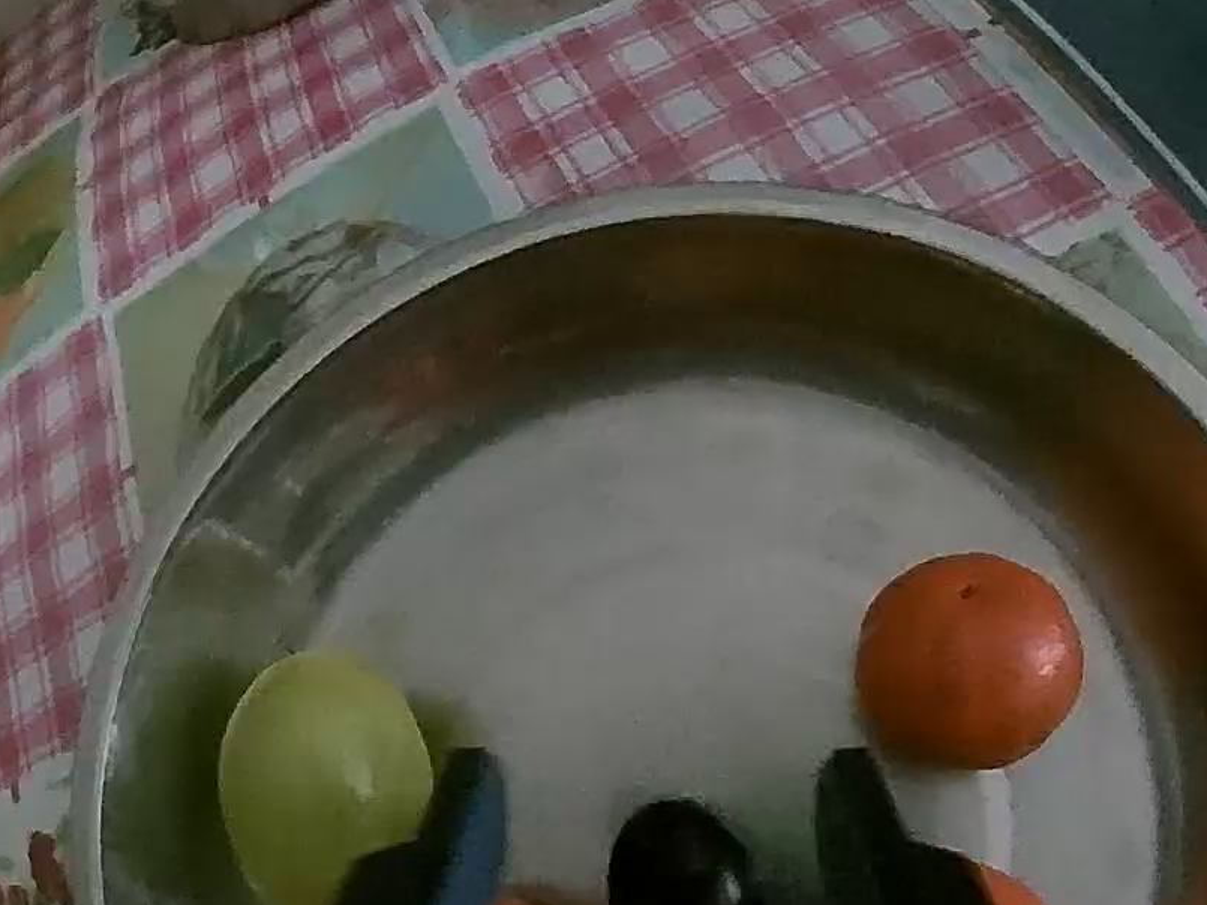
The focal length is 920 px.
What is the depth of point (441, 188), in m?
0.219
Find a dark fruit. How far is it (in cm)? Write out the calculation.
Pixel: (676, 871)
Edge pixels: (607, 875), (754, 875)
Apparent size = 754 - 607 = 147 px
Actual size ≈ 2.3 cm
Distance = focal length × actual size / apparent size = 920 × 2.3 / 147 = 14.4 cm
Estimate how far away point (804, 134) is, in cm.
20.3
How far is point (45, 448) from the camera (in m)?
0.224
